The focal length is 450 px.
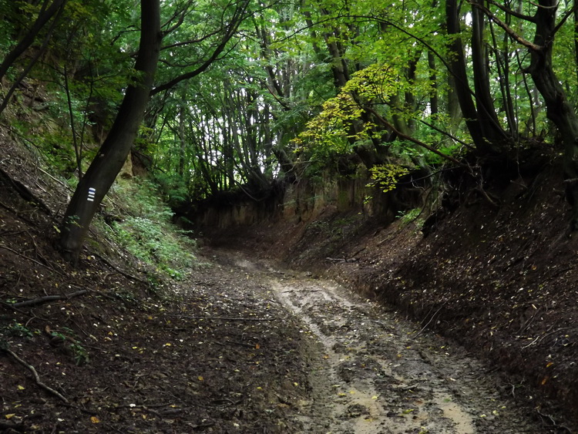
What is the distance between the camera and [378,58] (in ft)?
34.0

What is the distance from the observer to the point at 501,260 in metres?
7.83

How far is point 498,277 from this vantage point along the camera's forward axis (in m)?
7.47

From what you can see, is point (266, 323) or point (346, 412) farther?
point (266, 323)

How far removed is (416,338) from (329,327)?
1.70 metres

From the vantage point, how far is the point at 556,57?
9.54m

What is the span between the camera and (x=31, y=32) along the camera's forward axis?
462 centimetres

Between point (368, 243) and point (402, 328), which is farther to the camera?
point (368, 243)

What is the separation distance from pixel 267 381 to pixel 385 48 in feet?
23.2

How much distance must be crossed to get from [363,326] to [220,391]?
407 centimetres

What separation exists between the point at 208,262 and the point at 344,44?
960cm

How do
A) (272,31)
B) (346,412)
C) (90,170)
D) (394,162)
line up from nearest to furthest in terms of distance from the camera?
(346,412) < (90,170) < (394,162) < (272,31)

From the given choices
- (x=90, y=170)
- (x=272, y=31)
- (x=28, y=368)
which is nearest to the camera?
(x=28, y=368)

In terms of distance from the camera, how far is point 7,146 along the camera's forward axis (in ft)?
26.8

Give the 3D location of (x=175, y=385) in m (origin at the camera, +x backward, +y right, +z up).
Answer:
(-4.85, -1.22, -1.81)

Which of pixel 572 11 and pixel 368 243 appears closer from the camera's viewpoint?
pixel 572 11

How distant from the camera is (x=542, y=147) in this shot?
29.3 ft

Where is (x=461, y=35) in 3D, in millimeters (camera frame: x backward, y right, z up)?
(-8641, 3308, 3478)

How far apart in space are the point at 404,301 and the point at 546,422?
4910 mm

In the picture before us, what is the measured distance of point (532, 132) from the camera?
31.4 ft

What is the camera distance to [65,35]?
6262mm

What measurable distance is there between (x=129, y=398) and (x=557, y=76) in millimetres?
10256

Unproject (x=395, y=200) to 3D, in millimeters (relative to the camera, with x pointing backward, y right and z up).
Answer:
(-15516, 3681, 558)
